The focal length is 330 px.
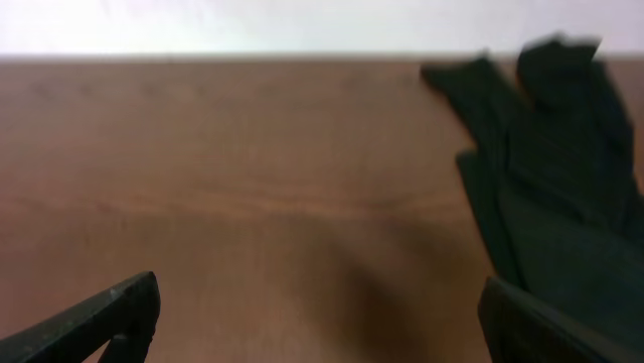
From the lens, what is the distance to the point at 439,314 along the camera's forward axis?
0.28 meters

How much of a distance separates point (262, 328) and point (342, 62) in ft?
1.45

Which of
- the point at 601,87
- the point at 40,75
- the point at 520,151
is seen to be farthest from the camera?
the point at 40,75

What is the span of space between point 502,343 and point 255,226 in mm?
289

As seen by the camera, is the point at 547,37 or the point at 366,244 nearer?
the point at 366,244

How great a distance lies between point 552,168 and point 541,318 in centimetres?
37.4

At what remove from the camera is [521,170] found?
372 mm

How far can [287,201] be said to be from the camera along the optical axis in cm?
37.0

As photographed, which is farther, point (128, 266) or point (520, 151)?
point (520, 151)

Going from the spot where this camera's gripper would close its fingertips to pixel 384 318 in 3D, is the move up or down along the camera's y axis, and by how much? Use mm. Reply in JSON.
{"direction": "down", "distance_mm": 85}

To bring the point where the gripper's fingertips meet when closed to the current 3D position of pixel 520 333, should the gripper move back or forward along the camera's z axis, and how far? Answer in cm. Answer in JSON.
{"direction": "back", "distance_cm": 1.8}

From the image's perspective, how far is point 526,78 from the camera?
1.582ft

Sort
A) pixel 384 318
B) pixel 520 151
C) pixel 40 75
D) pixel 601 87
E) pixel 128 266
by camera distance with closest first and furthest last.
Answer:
1. pixel 384 318
2. pixel 128 266
3. pixel 520 151
4. pixel 601 87
5. pixel 40 75

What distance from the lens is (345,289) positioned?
30.1 cm

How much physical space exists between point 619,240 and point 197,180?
0.45 meters

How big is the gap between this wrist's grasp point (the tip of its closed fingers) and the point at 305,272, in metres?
0.23

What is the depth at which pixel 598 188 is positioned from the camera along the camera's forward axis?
0.35 metres

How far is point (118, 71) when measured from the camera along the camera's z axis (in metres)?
0.57

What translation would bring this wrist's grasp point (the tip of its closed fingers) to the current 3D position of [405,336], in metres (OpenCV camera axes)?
(0.072, 0.096, 0.177)

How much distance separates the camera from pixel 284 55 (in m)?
0.58

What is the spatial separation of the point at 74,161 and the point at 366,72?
17.44 inches

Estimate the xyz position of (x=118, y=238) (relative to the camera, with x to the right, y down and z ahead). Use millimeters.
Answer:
(-214, 62, 345)

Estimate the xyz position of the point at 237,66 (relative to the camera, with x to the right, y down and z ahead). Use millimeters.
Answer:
(-141, -198, 566)

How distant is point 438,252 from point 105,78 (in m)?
0.60

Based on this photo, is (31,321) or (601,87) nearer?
(31,321)

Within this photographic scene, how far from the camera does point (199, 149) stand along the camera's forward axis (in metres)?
0.43

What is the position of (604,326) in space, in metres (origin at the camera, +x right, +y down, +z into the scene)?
(0.231, 0.118, 0.262)
